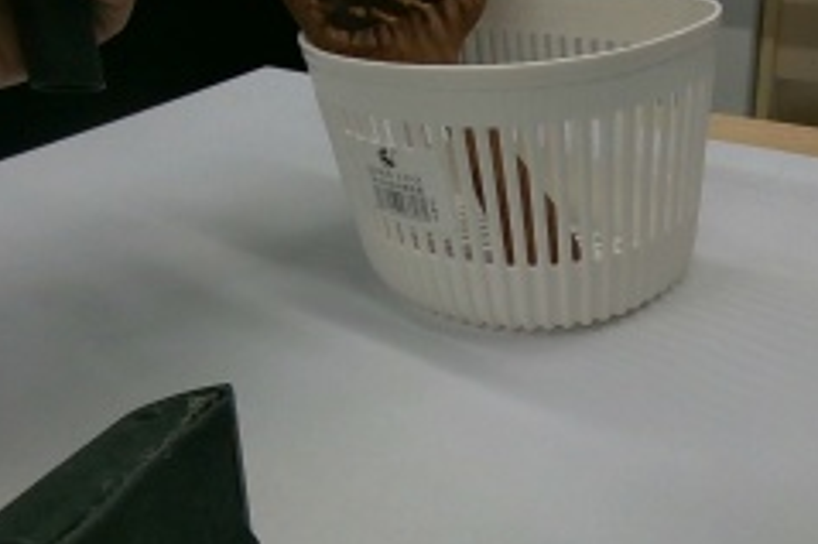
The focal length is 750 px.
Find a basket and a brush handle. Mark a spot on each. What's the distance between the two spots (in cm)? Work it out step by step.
Basket: at (521, 155), depth ≈ 24.0 cm
Brush handle: at (53, 1), depth ≈ 25.3 cm
Offset in the image plane ≈ 17.1 cm
Depth offset = 25.3 - 24.0 = 1.3 cm
Distance = √(offset in the image plane² + depth offset²) = √(17.1² + 1.3²) = 17.1 cm
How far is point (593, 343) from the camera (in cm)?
27.9
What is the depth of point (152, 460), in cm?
7.0
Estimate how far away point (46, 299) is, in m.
0.34
